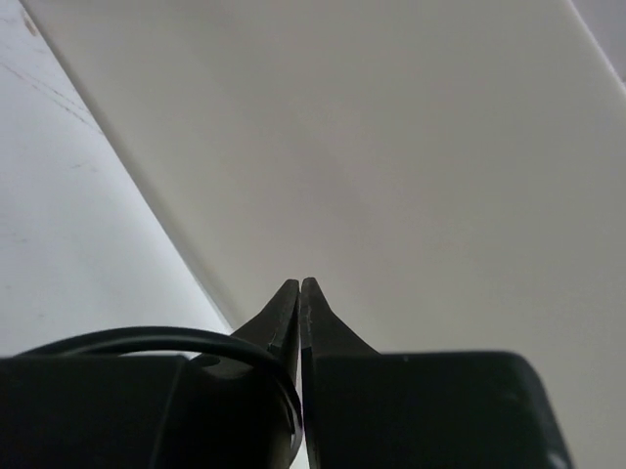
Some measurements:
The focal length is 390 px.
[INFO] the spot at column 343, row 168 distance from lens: 44.2 centimetres
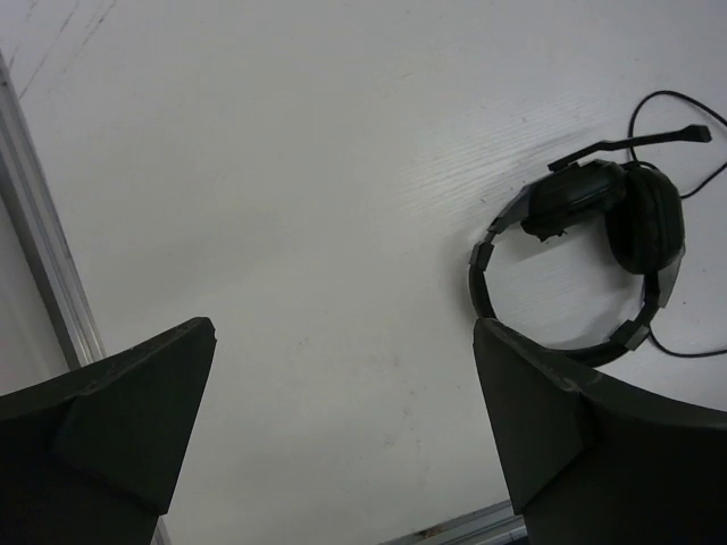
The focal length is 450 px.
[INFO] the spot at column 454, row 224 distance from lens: 43.7 centimetres
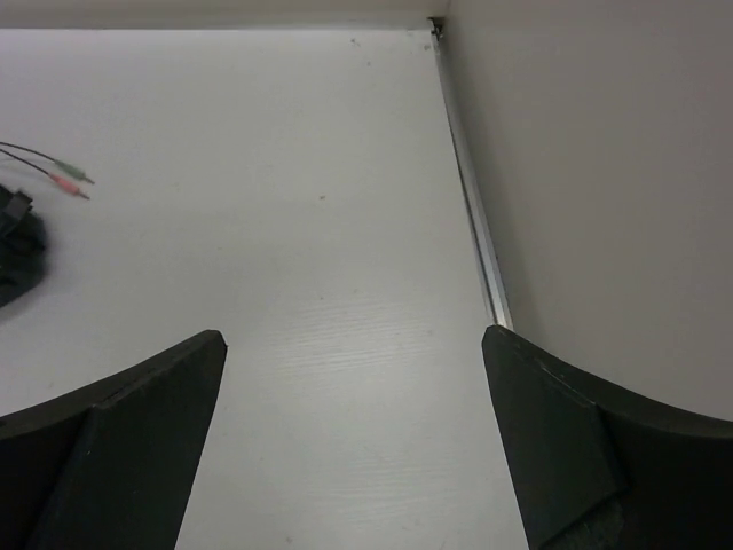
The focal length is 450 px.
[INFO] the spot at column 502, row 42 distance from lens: 52.5 centimetres
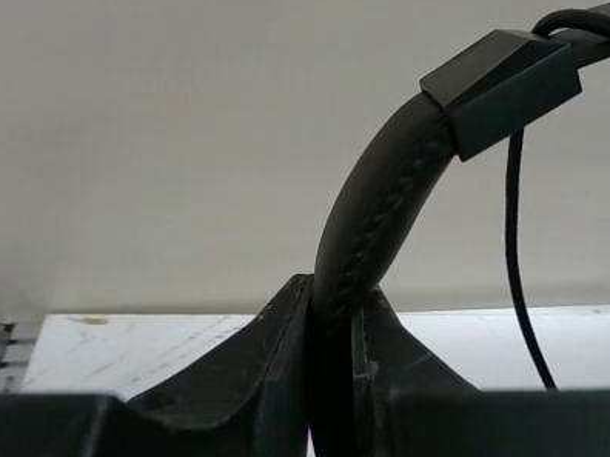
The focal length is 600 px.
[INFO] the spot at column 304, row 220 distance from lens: 62.7 centimetres
